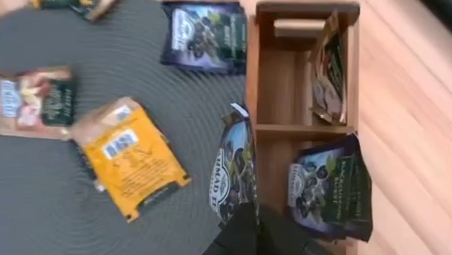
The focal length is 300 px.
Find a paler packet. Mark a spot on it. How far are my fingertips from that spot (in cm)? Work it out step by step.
Where the fingertips would meet: pixel (253, 216), depth ≈ 10.9 cm
Paler packet: pixel (141, 174), depth ≈ 25.1 cm
Forward = object depth − fingertip depth = 25.1 − 10.9 = 14.2 cm
Right of the fingertips ≈ -8.1 cm
Down from the fingertips ≈ -1.2 cm
Straight-line distance = √(forward² + right² + down²) = √(14.2² + (-8.1)² + (-1.2)²) = 16.4 cm
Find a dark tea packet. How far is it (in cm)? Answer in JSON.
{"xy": [206, 35], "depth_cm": 24.9}
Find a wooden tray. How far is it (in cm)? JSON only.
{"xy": [292, 131], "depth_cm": 20.5}
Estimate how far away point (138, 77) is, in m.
0.268
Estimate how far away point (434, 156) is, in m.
0.242
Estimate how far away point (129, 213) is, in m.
0.254
